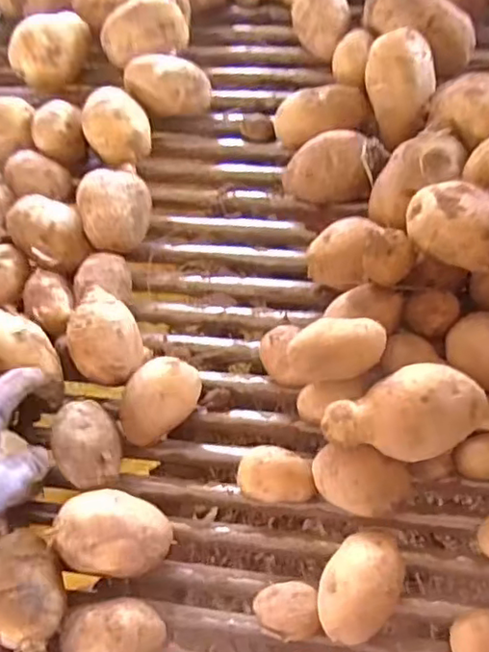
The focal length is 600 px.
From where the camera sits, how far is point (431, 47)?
0.562 metres

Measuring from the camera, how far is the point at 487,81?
50.1 cm

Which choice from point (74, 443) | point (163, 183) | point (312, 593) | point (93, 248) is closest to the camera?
point (312, 593)

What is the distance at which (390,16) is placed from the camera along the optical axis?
22.77 inches

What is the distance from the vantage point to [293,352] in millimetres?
419

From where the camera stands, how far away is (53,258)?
533 millimetres

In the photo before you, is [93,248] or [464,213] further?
[93,248]

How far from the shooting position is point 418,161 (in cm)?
47.8

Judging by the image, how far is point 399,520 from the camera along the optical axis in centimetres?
41.5

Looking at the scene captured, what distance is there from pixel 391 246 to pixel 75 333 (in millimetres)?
241

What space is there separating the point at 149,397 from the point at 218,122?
0.310 metres

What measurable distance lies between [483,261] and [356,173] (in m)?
0.150

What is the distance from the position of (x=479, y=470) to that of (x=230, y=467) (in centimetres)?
18.5

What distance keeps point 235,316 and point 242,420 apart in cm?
9.5

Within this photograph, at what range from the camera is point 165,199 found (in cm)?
59.8

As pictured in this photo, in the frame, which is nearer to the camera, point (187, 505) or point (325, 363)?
point (325, 363)

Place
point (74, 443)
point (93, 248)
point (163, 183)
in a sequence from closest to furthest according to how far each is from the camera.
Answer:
point (74, 443) → point (93, 248) → point (163, 183)

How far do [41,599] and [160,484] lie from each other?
0.387ft

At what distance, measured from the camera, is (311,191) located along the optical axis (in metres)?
0.531

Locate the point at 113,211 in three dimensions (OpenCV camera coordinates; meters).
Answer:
(-0.107, -0.093, 0.531)

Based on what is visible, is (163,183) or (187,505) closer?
(187,505)

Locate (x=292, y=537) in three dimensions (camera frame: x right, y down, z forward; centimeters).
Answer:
(3.5, 15.5, 42.6)

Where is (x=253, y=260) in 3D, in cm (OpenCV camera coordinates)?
(0.9, -5.6, 54.1)
